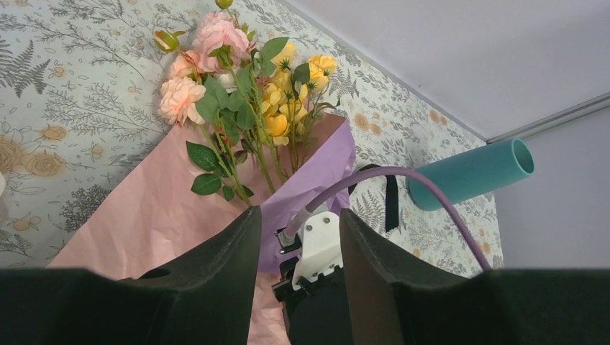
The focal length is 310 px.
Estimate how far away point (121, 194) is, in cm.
33.6
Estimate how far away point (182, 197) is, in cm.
39.3
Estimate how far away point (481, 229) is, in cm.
77.6
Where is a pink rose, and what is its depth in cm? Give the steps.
Location: (183, 91)
Edges: (181, 123), (183, 77)
Size in pixels = sqrt((183 - 181)^2 + (123 - 77)^2) = 46 px
Physical size ≈ 6.1 cm
Depth = focal length * physical size / size in pixels = 310 * 6.1 / 46 = 41.1 cm
